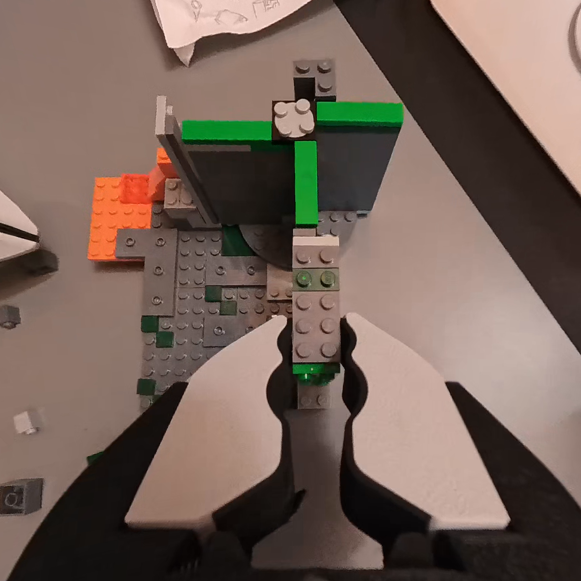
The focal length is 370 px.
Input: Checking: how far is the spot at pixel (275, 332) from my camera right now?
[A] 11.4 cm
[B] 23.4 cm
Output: [A]
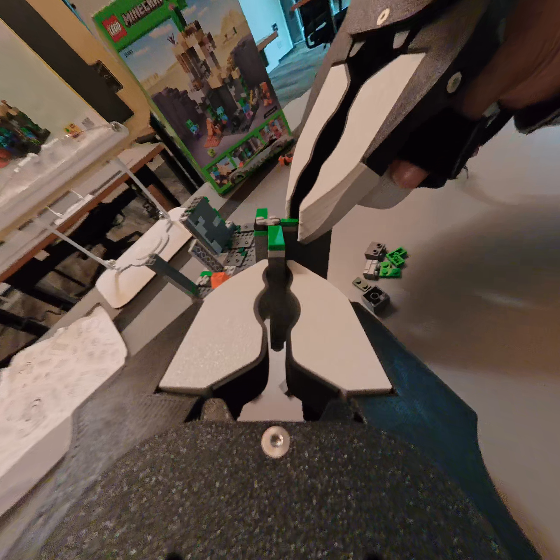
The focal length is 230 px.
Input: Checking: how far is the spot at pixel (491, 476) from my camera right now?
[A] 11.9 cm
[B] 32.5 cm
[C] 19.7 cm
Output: [A]
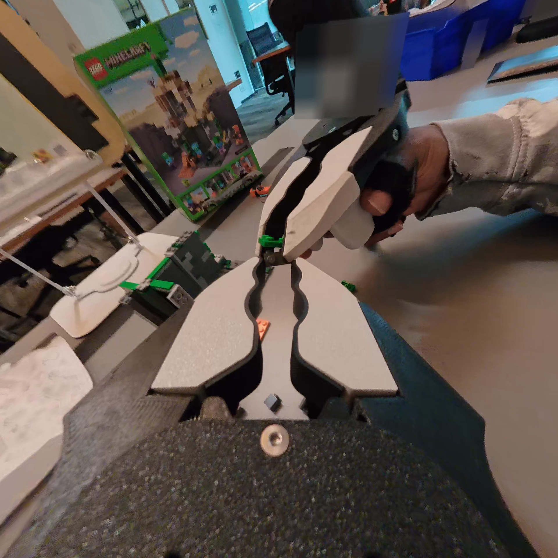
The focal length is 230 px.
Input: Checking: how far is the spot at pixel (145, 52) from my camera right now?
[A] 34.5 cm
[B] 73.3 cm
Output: [A]
